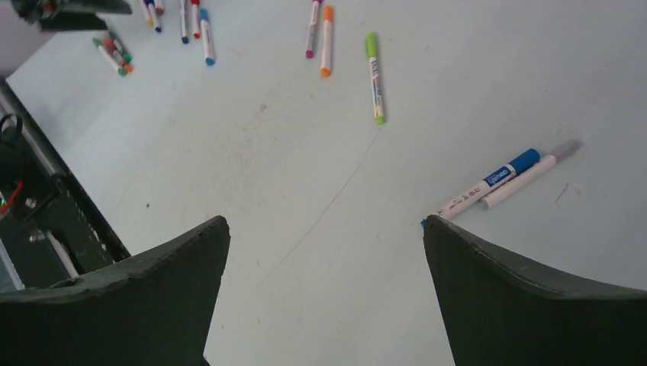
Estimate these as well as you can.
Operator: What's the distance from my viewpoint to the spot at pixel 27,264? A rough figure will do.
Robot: 46 cm
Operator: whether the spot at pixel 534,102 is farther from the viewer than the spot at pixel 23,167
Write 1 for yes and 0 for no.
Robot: 0
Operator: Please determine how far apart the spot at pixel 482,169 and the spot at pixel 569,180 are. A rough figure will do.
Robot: 8 cm
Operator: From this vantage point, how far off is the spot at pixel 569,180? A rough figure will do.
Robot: 34 cm
